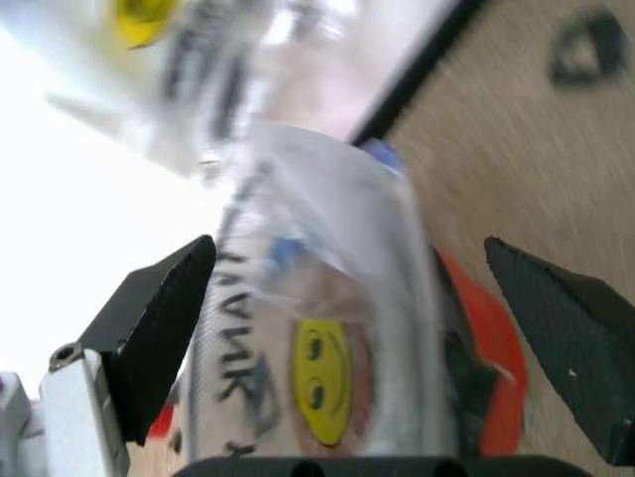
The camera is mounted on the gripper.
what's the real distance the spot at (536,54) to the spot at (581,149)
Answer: 0.111 metres
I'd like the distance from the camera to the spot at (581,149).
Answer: 0.336 metres
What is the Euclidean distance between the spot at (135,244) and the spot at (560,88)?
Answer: 0.613 metres
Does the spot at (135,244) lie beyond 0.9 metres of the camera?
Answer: no
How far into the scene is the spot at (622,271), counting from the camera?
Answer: 0.294 metres
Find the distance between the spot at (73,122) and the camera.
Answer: 0.386 metres
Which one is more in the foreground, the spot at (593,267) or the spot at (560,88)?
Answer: the spot at (593,267)
